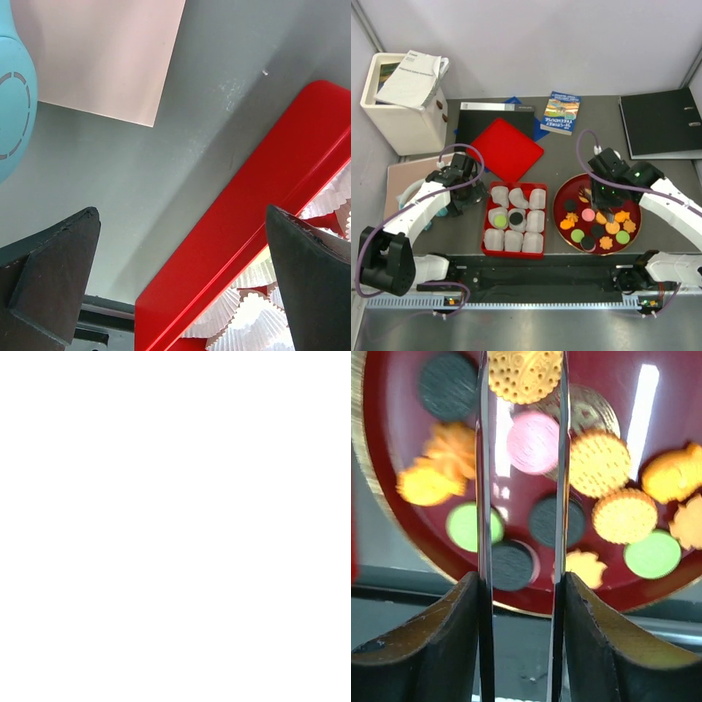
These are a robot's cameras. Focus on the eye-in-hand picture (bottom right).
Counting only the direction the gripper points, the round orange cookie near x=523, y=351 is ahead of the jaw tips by eleven centimetres.
